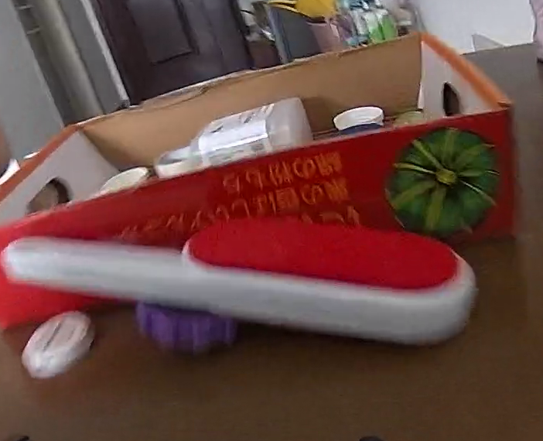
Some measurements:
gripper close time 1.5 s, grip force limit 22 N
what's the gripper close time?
The gripper close time is 1.5 s.
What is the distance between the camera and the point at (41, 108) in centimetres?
It's roughly 325.3 cm from the lens.
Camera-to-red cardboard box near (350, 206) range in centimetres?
28.2 cm.
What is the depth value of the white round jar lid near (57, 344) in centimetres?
28.8 cm, roughly.
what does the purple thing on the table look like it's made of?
plastic
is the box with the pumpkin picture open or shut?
open at the top
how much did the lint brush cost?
can't tell from the photo
